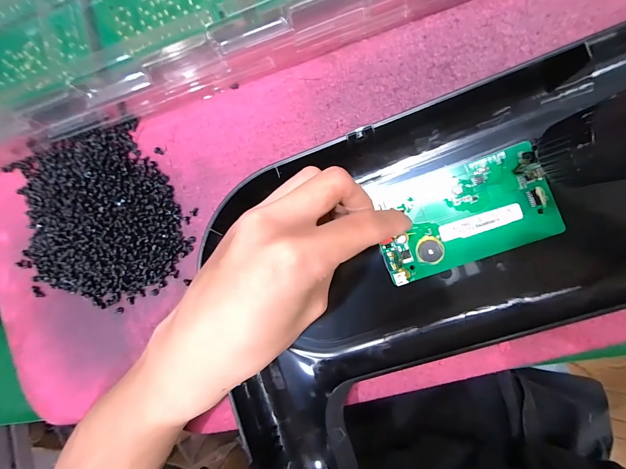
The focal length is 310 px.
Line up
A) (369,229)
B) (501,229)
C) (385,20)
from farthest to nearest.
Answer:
(385,20) → (501,229) → (369,229)

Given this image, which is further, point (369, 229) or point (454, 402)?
point (454, 402)

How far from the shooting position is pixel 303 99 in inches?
8.94

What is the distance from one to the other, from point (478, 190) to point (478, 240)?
31 millimetres

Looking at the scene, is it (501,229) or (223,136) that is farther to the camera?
(223,136)

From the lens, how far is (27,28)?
0.236 m

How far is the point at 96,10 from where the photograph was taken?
228 mm

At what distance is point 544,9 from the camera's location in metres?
0.201

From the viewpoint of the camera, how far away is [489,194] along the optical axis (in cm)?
19.8

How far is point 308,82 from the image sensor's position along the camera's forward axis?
0.743ft

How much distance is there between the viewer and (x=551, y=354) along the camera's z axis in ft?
0.653

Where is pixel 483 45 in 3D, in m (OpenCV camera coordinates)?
(0.114, -0.126, 0.209)

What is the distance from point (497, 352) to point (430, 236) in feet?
0.284

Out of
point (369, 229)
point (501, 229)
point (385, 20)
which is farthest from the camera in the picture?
point (385, 20)

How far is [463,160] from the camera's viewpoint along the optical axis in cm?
20.3

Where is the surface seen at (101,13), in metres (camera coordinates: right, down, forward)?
(-0.153, -0.160, 0.227)

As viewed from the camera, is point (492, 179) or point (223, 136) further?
point (223, 136)

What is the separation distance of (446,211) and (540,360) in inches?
4.41

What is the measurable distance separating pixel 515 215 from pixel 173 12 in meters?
0.265

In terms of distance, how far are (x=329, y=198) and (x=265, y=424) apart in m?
0.159

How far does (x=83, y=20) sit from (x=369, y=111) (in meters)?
0.219

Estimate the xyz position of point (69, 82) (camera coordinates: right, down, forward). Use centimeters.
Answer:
(-15.8, -9.9, 20.4)

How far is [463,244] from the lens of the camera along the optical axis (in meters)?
0.201
